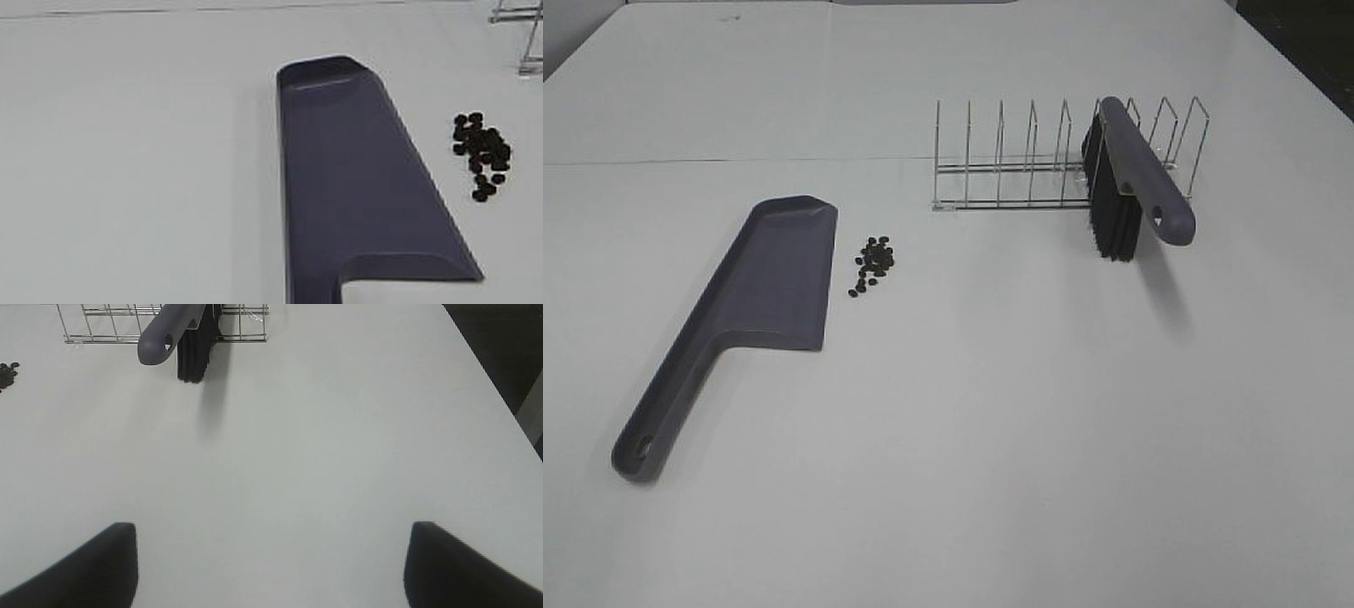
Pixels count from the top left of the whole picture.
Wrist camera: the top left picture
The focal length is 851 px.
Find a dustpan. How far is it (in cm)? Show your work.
Position in the image: (357, 218)
Opposite edges: (285, 273), (477, 265)
Span in the image = sqrt((477 - 285)^2 + (273 - 265)^2) = 192 px
True span ≈ 10.8 cm
Depth = focal length * true span / span in the image = 851 * 10.8 / 192 = 47.9 cm
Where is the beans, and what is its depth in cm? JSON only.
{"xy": [481, 159], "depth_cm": 53.5}
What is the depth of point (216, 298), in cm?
46.4
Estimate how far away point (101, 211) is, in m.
0.51
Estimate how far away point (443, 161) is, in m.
0.54
